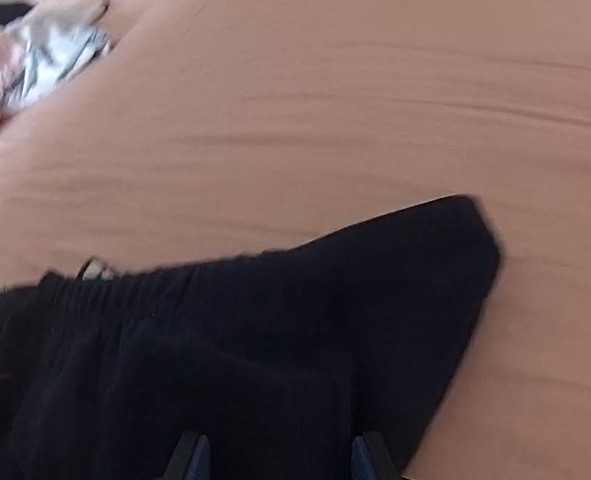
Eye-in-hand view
Query: How far is the surface at (48, 341) located from the surface at (419, 456)?
A. 0.240 metres
B. 0.359 metres
C. 0.107 metres
D. 0.160 metres
Result: D
Query: How far is the surface at (99, 410) located from the surface at (497, 301)?
A. 0.082 metres
B. 0.044 metres
C. 0.155 metres
D. 0.293 metres
Result: C
Query: How far is the surface at (161, 95) located from the surface at (118, 397)?
A. 0.146 metres
B. 0.477 metres
C. 0.264 metres
Result: C
